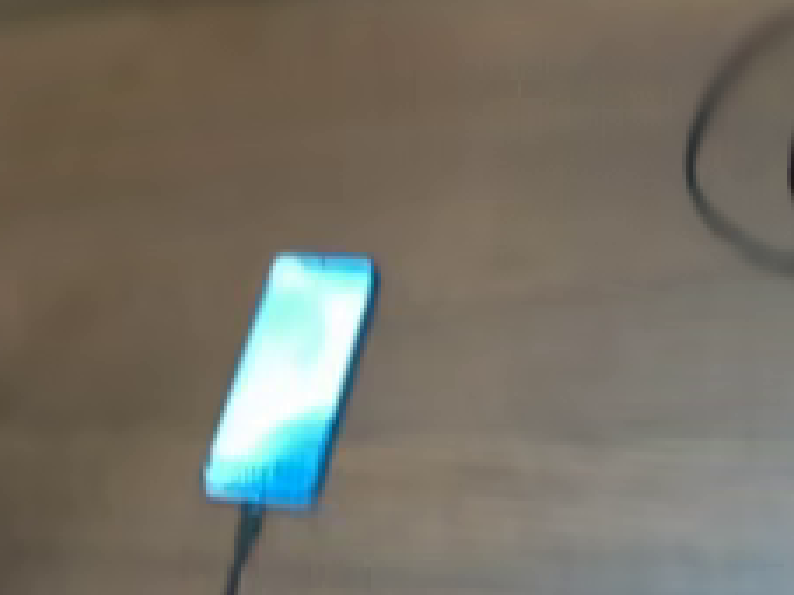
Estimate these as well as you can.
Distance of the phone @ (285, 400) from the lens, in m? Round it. 0.68
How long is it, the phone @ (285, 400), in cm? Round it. 16
